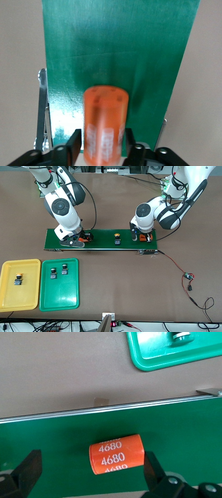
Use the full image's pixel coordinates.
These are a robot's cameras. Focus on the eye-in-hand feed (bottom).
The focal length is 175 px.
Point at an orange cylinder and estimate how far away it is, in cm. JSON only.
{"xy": [116, 454], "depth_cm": 25.2}
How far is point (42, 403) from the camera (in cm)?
35.8
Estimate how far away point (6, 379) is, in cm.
35.4
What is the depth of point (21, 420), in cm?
29.2
